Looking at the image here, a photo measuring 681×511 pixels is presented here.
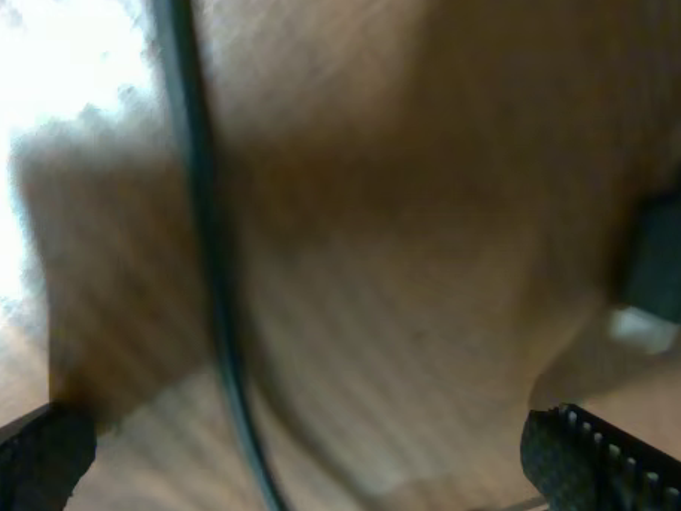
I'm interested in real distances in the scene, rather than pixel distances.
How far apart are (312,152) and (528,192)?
3.4 cm

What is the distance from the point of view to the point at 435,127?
70 mm

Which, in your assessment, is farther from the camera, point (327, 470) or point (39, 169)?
point (327, 470)

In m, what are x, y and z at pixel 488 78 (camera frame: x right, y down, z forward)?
(0.020, -0.024, 0.067)

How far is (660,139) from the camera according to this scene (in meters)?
0.075

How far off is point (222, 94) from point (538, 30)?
42mm

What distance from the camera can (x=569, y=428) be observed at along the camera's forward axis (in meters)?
0.090

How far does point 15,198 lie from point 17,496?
0.162 feet

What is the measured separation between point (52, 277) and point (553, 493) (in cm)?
9.9

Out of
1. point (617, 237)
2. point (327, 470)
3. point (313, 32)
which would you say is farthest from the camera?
point (327, 470)

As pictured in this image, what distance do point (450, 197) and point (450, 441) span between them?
0.058m

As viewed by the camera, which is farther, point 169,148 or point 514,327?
point 514,327

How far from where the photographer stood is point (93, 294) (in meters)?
0.077

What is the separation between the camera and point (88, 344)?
0.270 feet

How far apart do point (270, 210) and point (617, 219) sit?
5.7cm

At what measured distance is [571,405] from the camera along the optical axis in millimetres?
95

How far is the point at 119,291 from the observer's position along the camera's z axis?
78mm

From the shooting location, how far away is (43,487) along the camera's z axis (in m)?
0.082

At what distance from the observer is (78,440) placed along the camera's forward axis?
9.2 cm

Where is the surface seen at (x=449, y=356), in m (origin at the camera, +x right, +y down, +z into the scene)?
(0.020, 0.019, 0.093)

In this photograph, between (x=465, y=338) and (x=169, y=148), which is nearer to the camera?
(x=169, y=148)

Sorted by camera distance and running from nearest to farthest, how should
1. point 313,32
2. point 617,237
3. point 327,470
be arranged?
1. point 313,32
2. point 617,237
3. point 327,470

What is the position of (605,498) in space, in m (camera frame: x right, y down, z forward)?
(0.043, 0.040, 0.080)
